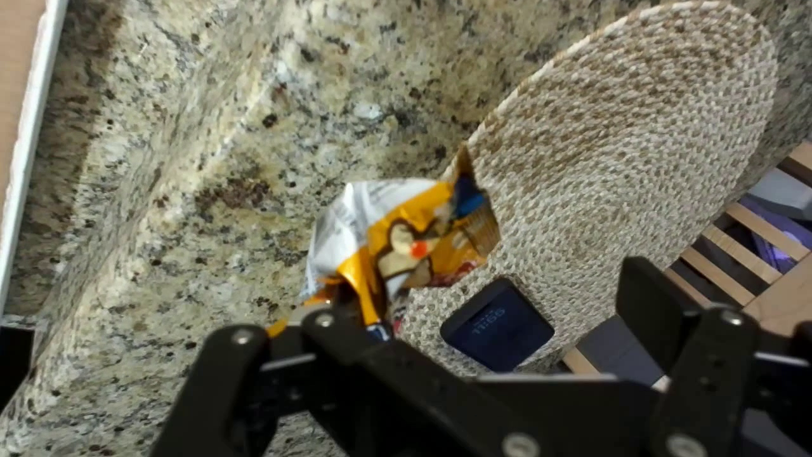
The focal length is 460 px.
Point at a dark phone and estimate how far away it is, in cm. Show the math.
Position in the image: (501, 327)
Endpoints: (467, 356), (529, 301)
Size in pixels = √((529 - 467)² + (356 - 301)²) = 83 px
Physical size ≈ 7.4 cm
Distance = focal length × physical size / size in pixels = 460 × 7.4 / 83 = 41.0 cm
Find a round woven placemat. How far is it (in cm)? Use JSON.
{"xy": [615, 152], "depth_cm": 34.3}
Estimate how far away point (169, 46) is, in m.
0.281
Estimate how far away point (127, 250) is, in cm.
23.3
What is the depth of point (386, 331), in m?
0.133
